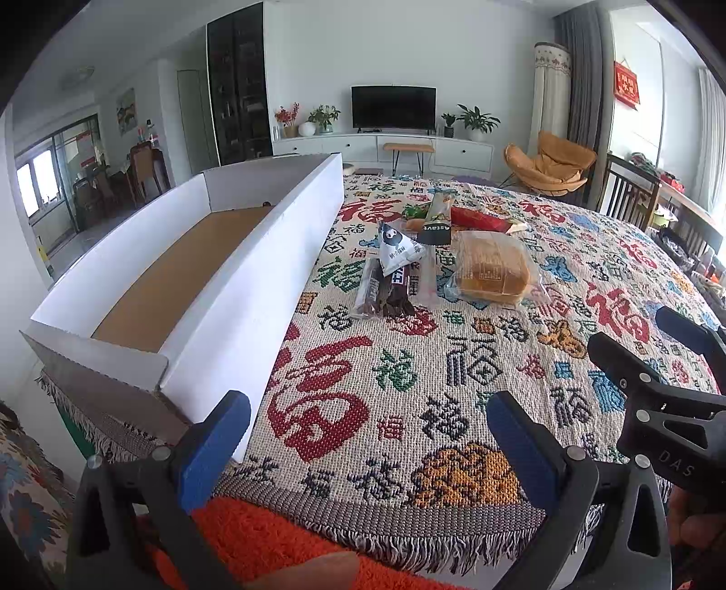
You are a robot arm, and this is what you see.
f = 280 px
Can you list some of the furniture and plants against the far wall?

TV, white cabinet, small wooden bench, potted plants

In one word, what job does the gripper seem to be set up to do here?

Packing

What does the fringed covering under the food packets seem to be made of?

Woven fabric

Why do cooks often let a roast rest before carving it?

Resting helps the meat hold on to its juices when it is cut.

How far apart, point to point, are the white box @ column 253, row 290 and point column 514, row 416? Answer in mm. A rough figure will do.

173

